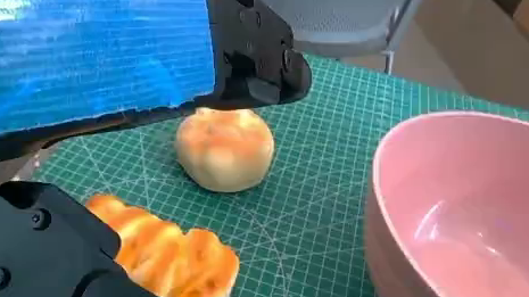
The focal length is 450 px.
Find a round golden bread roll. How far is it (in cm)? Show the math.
Position in the image: (225, 148)
Edges: (176, 149), (273, 151)
Span in pixels = sqrt((273 - 176)^2 + (151 - 149)^2) = 97 px
Real span ≈ 7.5 cm
Distance = focal length * real span / span in pixels = 450 * 7.5 / 97 = 34.8 cm
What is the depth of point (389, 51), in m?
1.237
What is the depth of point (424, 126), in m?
0.298
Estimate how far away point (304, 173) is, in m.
0.384
